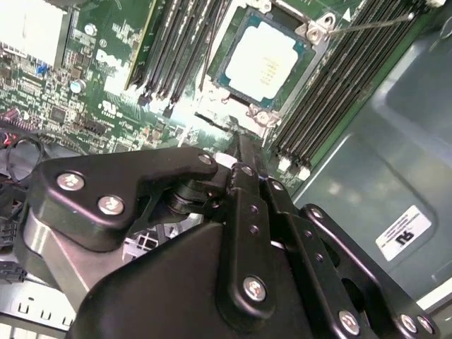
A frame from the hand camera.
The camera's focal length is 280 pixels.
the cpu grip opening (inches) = 1.7
